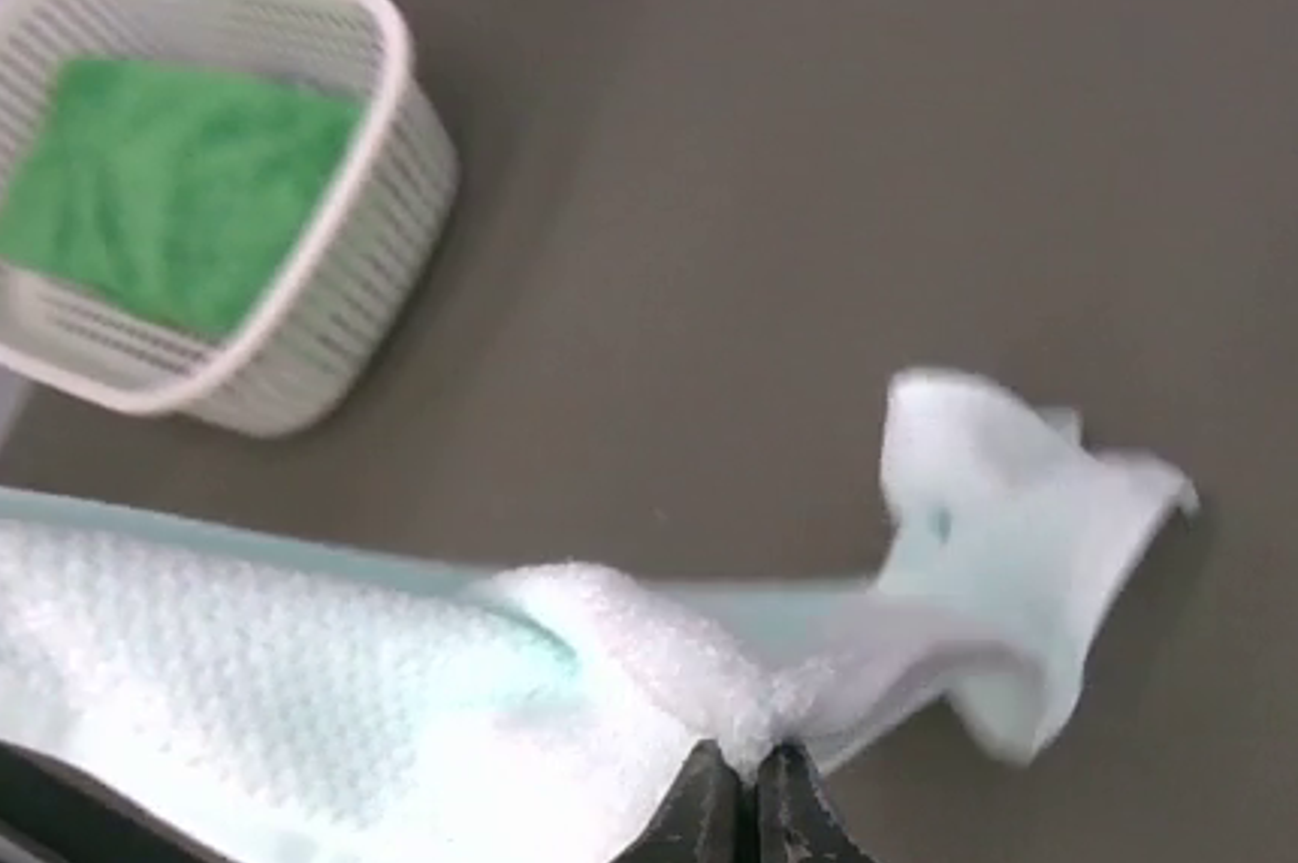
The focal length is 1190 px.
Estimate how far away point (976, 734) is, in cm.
45.6
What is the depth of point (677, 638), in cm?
16.1
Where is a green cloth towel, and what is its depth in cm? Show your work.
Pixel: (167, 185)
Edge pixels: (117, 307), (216, 71)
Span in pixels = √((216 - 117)² + (307 - 71)²) = 256 px
Actual span ≈ 14.8 cm
Distance = focal length × actual span / span in pixels = 1190 × 14.8 / 256 = 68.8 cm
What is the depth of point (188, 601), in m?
0.195
